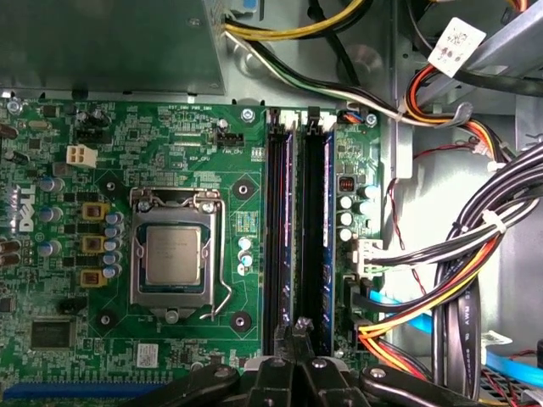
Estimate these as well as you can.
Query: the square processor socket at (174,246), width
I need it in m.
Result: Approx. 0.029 m.
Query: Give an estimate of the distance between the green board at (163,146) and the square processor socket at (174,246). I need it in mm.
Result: Approx. 58 mm.
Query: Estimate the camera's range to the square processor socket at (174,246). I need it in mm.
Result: Approx. 185 mm.
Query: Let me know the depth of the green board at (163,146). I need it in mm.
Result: Approx. 193 mm.
